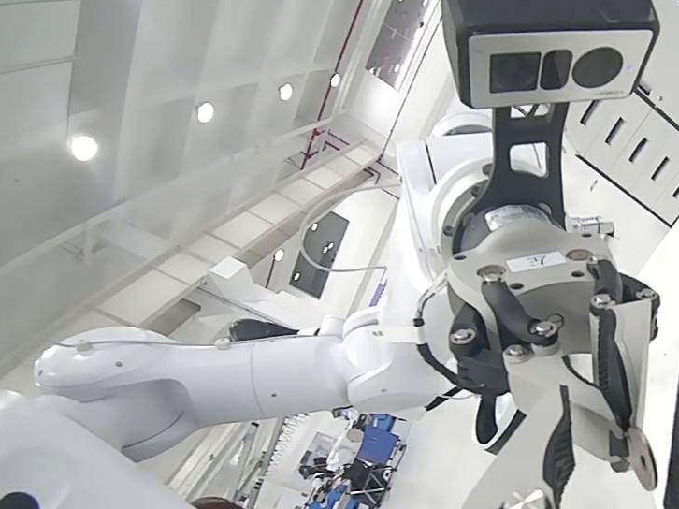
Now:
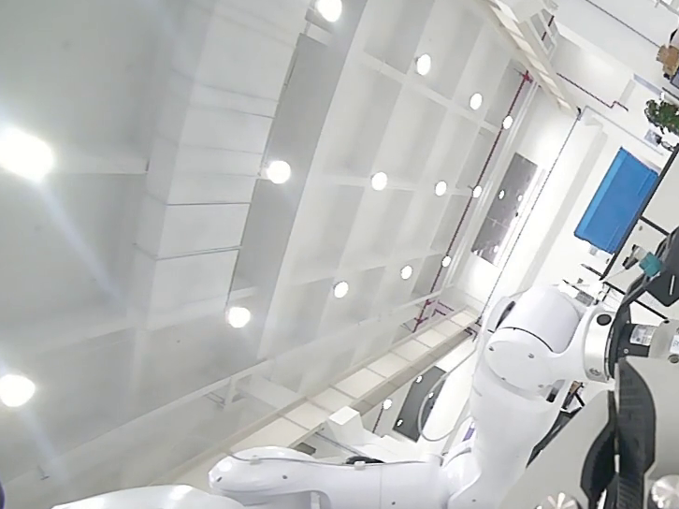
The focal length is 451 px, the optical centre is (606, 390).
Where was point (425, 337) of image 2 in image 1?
[316, 176]
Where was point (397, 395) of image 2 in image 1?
[289, 244]
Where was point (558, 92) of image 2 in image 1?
out of view
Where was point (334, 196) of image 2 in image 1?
out of view
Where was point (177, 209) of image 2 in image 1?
out of view
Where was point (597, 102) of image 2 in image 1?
out of view
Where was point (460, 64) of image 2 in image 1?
out of view
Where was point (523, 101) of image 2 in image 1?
out of view
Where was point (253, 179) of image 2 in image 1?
out of view
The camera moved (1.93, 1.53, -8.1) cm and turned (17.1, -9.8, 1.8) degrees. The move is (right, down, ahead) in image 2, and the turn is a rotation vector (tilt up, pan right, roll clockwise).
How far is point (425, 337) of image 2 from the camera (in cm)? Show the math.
Same point in image 1: (316, 176)
Lens distortion: too large to triangulate
Depth by eye ≈ 646.0 cm
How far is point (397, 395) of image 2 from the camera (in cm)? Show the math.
Same point in image 1: (289, 244)
Lens distortion: too large to triangulate
Depth by eye ≈ 614.9 cm
